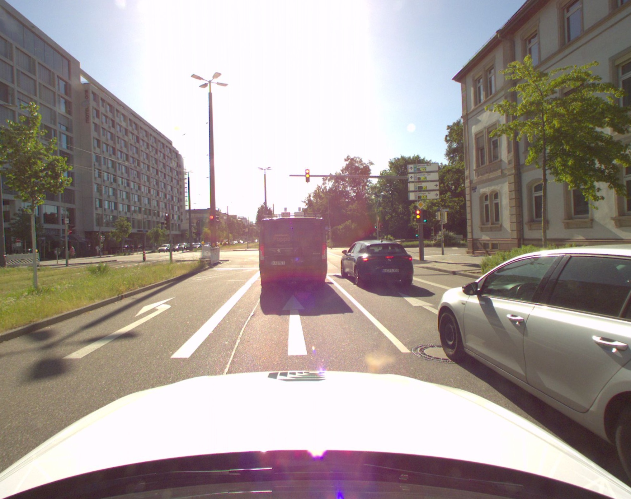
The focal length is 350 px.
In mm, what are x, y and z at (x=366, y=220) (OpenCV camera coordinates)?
(8712, -5148, 62332)

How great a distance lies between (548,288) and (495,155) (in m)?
25.6

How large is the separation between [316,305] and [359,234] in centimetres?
5138

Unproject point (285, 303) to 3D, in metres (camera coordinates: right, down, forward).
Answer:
(-0.77, 1.27, 8.31)

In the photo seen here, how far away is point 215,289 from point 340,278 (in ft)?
16.1

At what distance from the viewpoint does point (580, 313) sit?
262 centimetres

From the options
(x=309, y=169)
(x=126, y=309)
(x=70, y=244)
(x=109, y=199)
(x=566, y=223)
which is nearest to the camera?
(x=126, y=309)

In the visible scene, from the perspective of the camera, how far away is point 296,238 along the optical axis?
1033cm

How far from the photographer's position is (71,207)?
5723 cm

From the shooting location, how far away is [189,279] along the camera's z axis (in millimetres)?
13588

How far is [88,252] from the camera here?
173 feet

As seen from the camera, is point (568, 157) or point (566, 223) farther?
point (566, 223)

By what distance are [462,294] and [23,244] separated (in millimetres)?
55089

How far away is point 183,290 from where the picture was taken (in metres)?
10.4

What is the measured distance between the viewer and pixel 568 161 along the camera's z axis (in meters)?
10.5

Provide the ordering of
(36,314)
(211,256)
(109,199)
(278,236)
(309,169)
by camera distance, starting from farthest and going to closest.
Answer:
(109,199)
(211,256)
(309,169)
(278,236)
(36,314)

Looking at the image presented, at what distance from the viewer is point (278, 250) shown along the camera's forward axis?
10195mm

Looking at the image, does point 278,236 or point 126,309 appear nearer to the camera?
point 126,309

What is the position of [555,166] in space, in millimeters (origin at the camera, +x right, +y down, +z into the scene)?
(7367, -2545, 11246)

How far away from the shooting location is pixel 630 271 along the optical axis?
2418 millimetres

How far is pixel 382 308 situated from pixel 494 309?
157 inches

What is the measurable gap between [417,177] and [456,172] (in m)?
24.8
